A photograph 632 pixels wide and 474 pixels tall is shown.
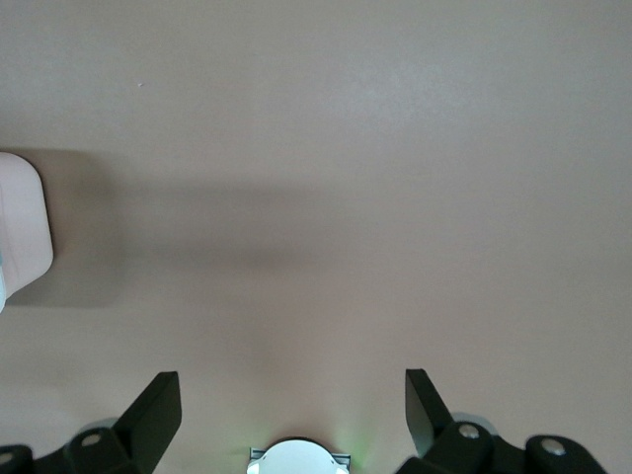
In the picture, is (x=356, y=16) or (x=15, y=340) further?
(x=15, y=340)

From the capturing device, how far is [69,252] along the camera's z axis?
60.6 cm

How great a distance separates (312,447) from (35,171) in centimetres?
64.0

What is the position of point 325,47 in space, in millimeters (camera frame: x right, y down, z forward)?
(9, -257, 512)

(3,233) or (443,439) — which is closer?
(443,439)

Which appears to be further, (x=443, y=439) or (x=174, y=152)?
(x=174, y=152)

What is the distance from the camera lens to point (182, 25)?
0.51m

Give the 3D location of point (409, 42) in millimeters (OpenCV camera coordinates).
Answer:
(121, -261, 507)

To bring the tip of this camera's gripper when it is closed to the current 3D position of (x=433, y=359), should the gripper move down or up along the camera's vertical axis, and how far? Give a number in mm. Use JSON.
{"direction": "down", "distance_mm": 143}

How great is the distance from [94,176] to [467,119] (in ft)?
1.81

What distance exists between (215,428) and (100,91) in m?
0.59

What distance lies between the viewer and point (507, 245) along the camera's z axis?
57.9cm

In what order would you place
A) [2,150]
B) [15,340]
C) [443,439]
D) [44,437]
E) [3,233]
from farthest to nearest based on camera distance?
[44,437] > [15,340] > [2,150] > [3,233] > [443,439]

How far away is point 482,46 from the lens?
1.658ft

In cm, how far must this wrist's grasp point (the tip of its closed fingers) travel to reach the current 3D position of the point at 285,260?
43.6

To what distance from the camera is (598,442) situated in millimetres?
670

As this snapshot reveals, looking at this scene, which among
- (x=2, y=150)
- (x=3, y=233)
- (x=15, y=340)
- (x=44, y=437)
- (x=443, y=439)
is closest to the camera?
(x=443, y=439)

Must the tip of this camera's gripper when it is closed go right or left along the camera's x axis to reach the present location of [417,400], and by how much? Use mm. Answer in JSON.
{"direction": "right", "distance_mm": 44}

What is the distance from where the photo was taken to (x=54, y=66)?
1.738ft

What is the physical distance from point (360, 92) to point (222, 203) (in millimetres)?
257

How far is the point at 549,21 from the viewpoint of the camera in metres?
0.49

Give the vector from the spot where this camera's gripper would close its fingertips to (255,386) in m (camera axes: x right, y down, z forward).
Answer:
(-0.099, 0.198, 0.498)

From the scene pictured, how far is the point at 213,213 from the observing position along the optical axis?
58.1 centimetres

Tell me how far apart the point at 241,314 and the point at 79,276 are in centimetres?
27.0

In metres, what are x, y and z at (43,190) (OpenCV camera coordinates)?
(-0.420, -0.074, 0.579)

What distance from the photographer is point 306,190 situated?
22.28 inches

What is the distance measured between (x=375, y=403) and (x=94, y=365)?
0.50 m
